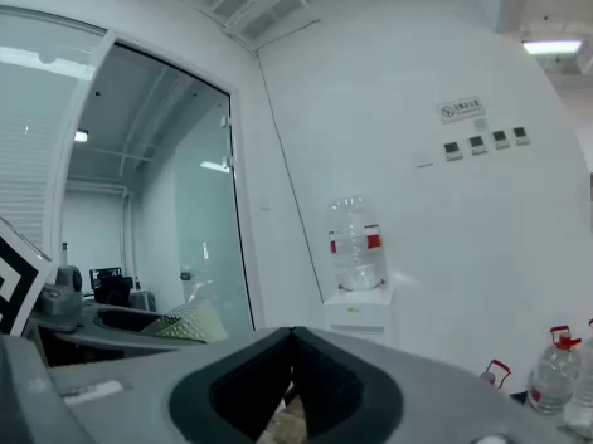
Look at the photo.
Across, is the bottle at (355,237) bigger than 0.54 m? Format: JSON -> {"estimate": false}
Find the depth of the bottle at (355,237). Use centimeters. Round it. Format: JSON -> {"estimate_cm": 82}
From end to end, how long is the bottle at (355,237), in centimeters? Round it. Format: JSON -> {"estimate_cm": 43}
